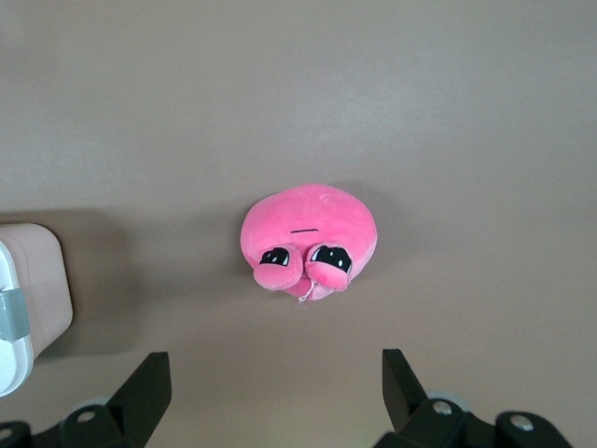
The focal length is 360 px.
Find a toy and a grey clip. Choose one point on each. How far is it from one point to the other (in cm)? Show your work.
Toy: pixel (310, 235), depth ≈ 44.4 cm
Grey clip: pixel (13, 308), depth ≈ 45.9 cm
Gap in the image plane ≈ 39.2 cm
Depth gap = 45.9 - 44.4 = 1.5 cm
Straight-line distance = √(gap in the image plane² + depth gap²) = √(39.2² + 1.5²) = 39.2 cm
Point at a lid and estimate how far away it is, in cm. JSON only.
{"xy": [15, 340], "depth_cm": 46.2}
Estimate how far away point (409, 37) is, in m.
0.529
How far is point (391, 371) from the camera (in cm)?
14.1
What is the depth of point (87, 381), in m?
0.645
